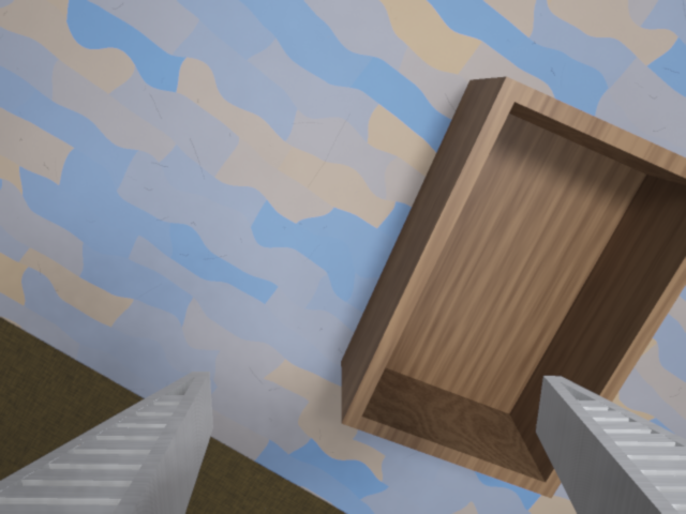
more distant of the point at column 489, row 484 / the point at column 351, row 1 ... the point at column 489, row 484
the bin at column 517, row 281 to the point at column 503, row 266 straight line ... 1.1 cm
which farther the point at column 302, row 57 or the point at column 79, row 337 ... the point at column 79, row 337
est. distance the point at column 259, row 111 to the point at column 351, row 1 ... 6.5 cm
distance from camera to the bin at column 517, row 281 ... 28.4 cm
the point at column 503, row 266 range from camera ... 28.2 cm
